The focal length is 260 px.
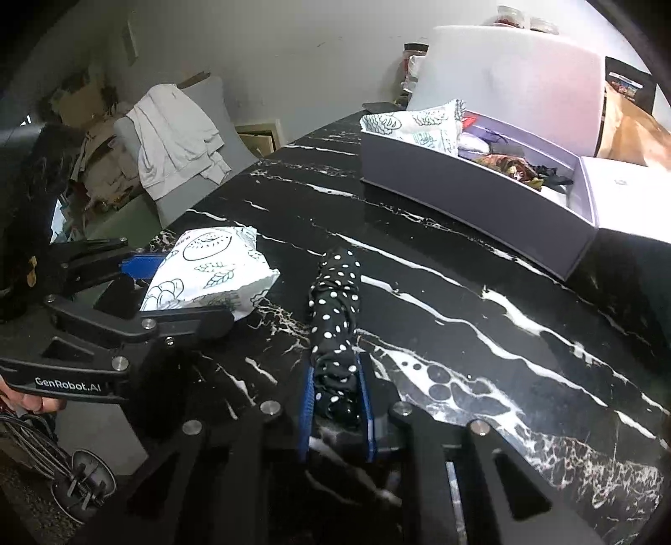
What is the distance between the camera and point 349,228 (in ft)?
0.694

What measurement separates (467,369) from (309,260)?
134 mm

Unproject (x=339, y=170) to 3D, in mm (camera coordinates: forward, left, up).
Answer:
(282, -7, 140)

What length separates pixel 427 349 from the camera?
13.9 centimetres

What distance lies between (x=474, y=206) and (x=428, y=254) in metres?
0.062

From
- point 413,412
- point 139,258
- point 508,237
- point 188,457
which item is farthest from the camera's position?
point 508,237

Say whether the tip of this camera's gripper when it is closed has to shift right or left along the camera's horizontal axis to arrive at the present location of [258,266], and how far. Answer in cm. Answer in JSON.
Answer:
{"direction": "left", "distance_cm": 3.9}

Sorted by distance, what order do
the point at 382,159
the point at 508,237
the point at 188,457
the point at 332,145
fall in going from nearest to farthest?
the point at 188,457, the point at 508,237, the point at 382,159, the point at 332,145

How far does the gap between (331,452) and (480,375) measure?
0.302ft

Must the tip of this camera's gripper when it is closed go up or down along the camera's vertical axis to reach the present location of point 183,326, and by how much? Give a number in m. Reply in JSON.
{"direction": "up", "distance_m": 0.019}

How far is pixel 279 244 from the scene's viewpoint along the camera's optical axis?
0.686 ft

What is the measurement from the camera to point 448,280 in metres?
0.167

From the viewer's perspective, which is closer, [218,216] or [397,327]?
[397,327]

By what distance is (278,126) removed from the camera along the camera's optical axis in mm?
841

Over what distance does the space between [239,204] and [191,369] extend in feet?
0.618

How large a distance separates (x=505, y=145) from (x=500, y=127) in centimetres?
6.4

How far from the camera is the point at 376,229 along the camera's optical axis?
20.7 centimetres

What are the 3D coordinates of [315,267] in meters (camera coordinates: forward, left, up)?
(0.188, 0.013, 0.016)

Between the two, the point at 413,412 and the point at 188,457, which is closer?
the point at 188,457

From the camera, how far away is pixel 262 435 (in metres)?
0.064

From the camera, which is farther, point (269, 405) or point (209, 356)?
point (209, 356)

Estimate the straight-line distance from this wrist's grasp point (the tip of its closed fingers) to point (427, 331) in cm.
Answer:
5.8

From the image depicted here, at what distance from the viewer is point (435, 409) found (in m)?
0.117

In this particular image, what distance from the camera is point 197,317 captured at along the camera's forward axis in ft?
0.372

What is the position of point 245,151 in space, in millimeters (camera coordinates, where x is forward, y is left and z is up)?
(856, 343, 537)

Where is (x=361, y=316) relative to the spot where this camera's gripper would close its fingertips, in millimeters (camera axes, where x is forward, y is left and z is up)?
(29, -16, 20)

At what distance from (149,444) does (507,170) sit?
1.184 feet
